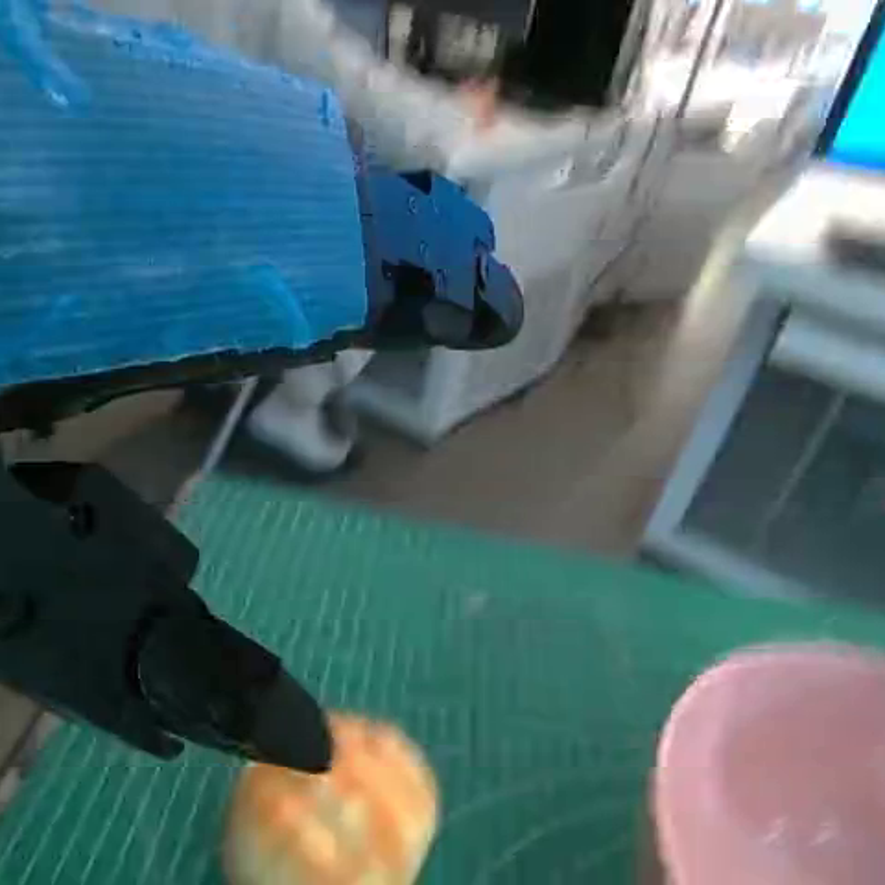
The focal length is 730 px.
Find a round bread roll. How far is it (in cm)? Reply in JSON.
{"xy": [332, 814], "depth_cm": 22.1}
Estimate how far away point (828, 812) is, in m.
0.28
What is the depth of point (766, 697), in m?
0.27
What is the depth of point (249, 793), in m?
0.23
